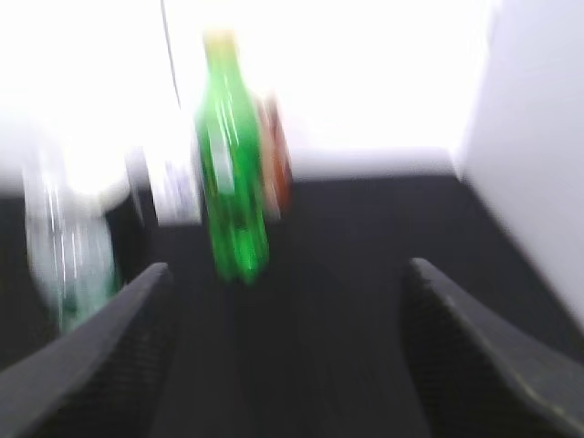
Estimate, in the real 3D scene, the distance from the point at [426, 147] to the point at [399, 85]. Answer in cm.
12.8 centimetres
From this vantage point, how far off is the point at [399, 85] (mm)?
727 millimetres
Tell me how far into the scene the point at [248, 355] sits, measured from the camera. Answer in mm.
466 millimetres
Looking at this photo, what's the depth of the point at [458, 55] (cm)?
70.3 centimetres
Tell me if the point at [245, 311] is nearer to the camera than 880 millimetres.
yes
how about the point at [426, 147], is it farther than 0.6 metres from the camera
yes
